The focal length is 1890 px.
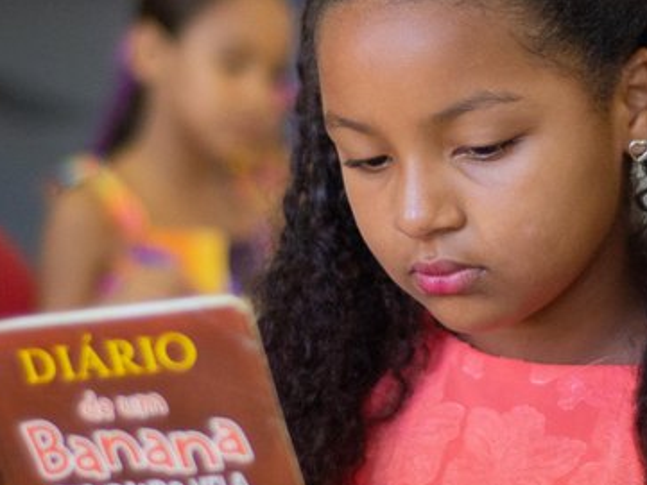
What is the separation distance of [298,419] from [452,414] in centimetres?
11

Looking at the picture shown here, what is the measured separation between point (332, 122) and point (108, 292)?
1.82 m

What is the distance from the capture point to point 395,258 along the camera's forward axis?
45.3 inches

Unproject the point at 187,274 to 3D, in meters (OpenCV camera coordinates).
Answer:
(-0.21, 0.05, 2.98)

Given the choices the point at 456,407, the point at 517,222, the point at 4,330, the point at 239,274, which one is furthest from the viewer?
the point at 239,274

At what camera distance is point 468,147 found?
43.6 inches

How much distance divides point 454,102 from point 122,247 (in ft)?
6.43

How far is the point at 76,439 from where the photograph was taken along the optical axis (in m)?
0.92

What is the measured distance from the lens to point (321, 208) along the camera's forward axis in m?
1.38

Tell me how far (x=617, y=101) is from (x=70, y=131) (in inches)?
162

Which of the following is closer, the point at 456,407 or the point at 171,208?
the point at 456,407

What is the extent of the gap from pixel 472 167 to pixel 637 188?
19cm

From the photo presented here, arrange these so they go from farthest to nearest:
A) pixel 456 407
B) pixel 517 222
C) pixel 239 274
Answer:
pixel 239 274 > pixel 456 407 > pixel 517 222

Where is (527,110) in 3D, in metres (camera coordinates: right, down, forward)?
(0.12, -0.08, 1.12)

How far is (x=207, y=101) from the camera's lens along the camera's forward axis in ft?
10.1

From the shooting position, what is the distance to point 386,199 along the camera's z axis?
114cm

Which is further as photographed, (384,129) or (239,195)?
(239,195)

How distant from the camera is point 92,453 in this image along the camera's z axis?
3.01 feet

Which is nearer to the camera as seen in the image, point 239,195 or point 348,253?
point 348,253

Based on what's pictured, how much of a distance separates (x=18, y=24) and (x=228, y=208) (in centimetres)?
219

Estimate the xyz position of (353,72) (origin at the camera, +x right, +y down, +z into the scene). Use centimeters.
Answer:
(2, -10, 114)

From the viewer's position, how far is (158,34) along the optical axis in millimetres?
3168

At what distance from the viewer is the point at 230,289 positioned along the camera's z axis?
3.01m
